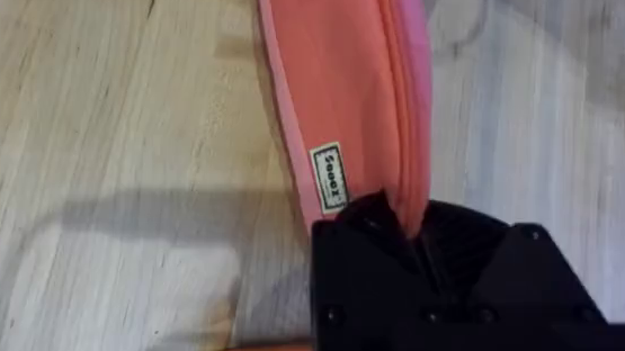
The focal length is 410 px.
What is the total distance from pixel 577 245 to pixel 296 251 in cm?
20.6

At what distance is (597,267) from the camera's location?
30.1 centimetres

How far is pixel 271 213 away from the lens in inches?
10.16

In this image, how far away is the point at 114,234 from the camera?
23.6 centimetres

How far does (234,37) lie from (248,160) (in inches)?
3.29

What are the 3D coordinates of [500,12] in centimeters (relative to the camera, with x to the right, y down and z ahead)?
(14.6, -12.6, 32.3)

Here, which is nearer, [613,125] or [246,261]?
[246,261]

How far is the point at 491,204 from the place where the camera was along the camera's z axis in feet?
0.956

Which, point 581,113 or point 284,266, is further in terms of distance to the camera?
point 581,113

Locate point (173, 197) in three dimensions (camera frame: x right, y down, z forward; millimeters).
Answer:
(-84, 13, 247)

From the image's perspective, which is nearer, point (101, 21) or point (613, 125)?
point (101, 21)

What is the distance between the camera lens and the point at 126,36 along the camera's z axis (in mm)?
258

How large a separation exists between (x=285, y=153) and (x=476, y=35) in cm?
17.6

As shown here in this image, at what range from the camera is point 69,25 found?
0.252m

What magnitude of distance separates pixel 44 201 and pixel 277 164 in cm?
13.6

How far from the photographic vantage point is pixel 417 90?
7.24 inches

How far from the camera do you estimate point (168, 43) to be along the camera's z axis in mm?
263
